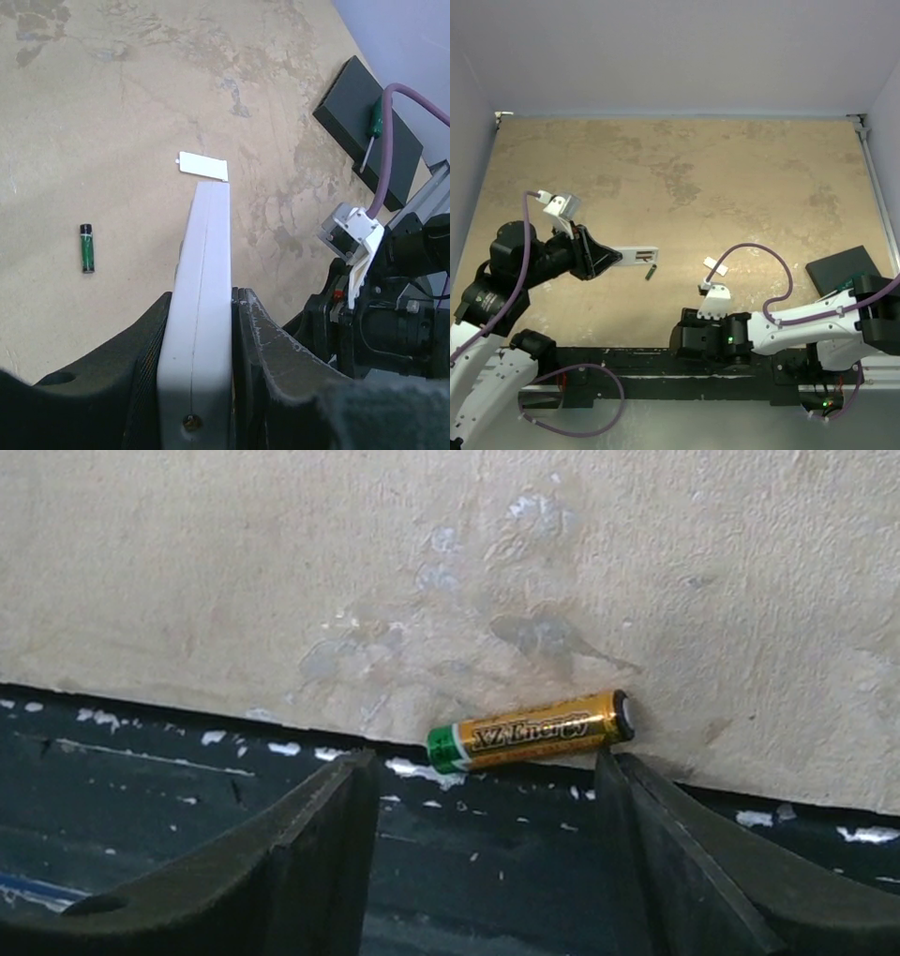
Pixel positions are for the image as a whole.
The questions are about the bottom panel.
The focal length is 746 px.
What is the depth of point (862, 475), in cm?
12.3
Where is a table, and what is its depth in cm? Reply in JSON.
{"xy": [270, 480], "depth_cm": 15.7}
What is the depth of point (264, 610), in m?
0.168
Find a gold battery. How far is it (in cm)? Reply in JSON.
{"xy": [531, 731], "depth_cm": 15.0}
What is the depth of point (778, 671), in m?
0.137
